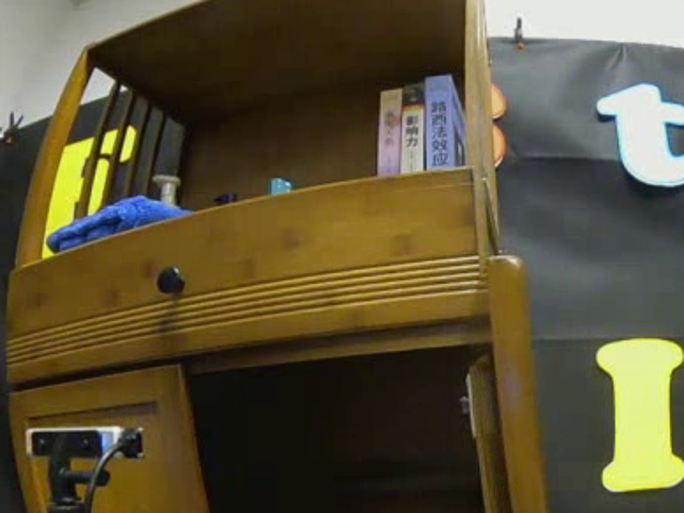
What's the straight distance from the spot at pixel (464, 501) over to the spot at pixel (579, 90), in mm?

Estimated: 971 mm.

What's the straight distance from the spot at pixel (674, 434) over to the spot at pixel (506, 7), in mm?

Estimated: 1199 mm.

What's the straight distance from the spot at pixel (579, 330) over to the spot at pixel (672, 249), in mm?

Estimated: 273 mm.

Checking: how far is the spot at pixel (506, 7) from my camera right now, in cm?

It's roughly 126.6 cm from the lens.

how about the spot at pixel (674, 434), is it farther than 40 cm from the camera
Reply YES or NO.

YES

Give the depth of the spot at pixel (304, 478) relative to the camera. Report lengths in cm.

That's 84.4 cm.

